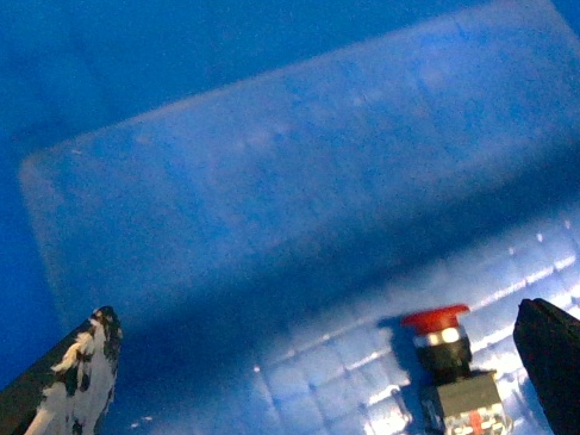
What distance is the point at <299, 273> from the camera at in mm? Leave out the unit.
277
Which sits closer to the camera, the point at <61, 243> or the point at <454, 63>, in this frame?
point at <61, 243>
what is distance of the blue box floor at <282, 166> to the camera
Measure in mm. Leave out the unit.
292
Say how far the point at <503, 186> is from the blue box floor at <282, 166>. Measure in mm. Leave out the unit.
141
